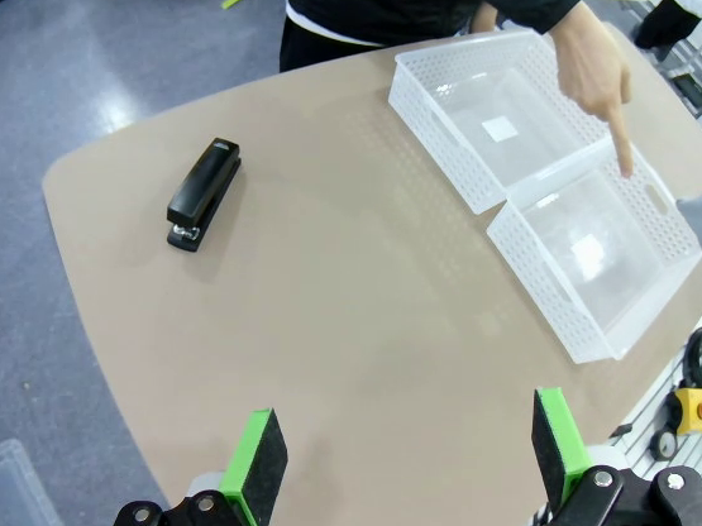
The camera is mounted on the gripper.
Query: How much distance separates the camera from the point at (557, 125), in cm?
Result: 64.3 cm.
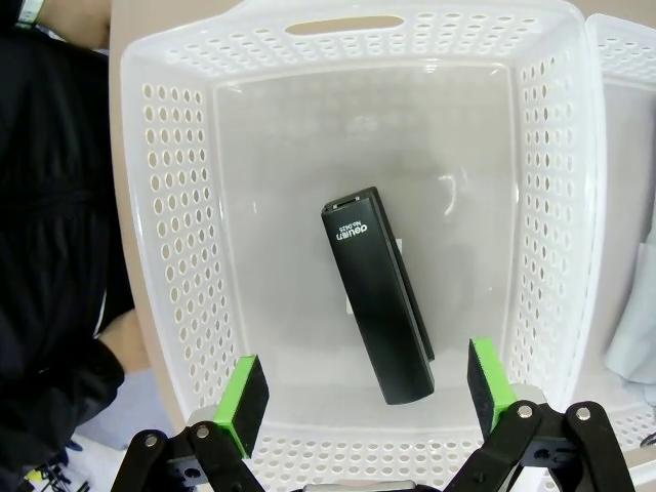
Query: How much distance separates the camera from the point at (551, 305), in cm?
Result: 16.8 cm.
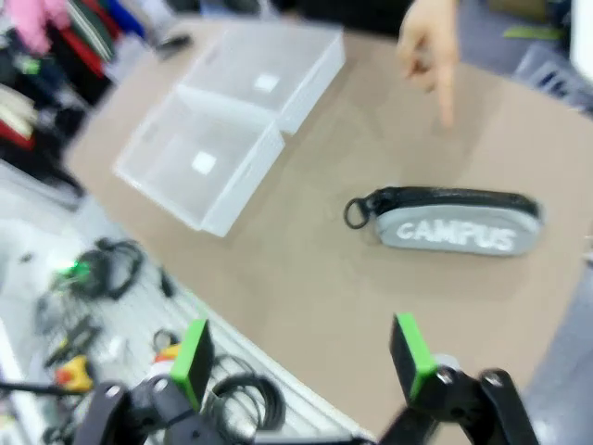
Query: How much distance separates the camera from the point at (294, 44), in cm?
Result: 62.0 cm.
